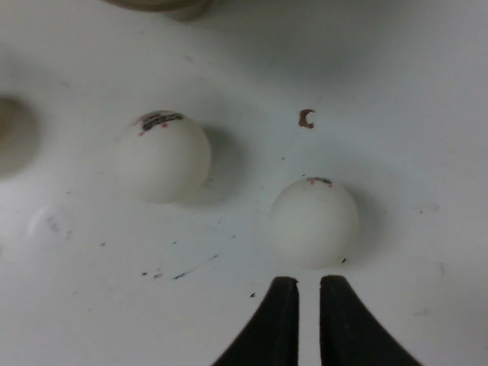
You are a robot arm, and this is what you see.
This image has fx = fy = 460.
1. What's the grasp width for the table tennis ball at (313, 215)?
3.9 cm
